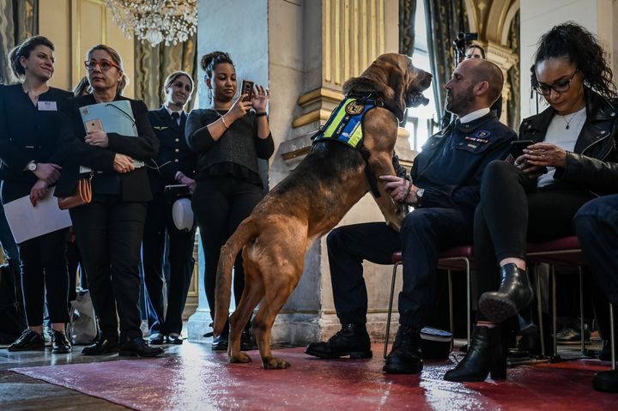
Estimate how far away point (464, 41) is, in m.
4.219
